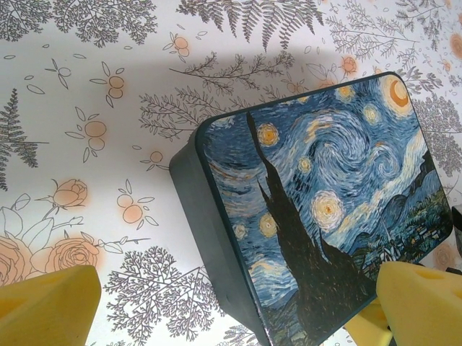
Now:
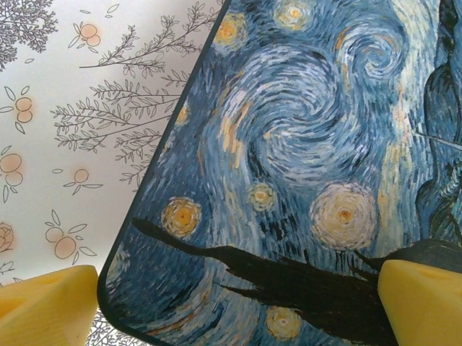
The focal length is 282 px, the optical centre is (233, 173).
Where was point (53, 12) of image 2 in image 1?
[155, 16]
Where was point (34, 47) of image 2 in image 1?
[134, 38]
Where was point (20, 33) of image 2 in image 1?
[124, 22]
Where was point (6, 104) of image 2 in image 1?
[101, 77]
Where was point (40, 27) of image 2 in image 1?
[142, 23]
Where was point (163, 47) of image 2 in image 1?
[234, 77]
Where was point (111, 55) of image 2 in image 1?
[195, 68]
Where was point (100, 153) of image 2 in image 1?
[175, 143]
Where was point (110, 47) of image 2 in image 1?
[195, 62]
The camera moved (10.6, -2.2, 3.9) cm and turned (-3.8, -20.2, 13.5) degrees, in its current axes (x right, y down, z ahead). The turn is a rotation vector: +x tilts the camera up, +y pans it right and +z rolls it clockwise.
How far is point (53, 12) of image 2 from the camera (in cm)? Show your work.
Match in image 1: (155, 16)
Lens distortion: small
Without the rotation = (155, 16) rotated by (3.8, 20.2, -13.5) degrees = (219, 11)
Parallax in x = 219 − 53 = 166 px
Pixels from centre = 219 − 233 = -14 px
Depth = (focal length × move right − pixels from centre × move ahead) / parallax = (282 × 10.6 − (-14) × 3.9) / 166 = (2989.2 − (-54.6)) / 166 = 3043.8 / 166 = 18.3 cm
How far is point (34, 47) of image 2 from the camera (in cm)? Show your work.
Match in image 1: (134, 38)
Lens distortion: small
Without the rotation = (134, 38) rotated by (3.8, 20.2, -13.5) degrees = (206, 40)
Parallax in x = 206 − 34 = 172 px
Pixels from centre = 206 − 233 = -27 px
Depth = (focal length × move right − pixels from centre × move ahead) / parallax = (282 × 10.6 − (-27) × 3.9) / 172 = (2989.2 − (-105.3)) / 172 = 3094.5 / 172 = 18.0 cm
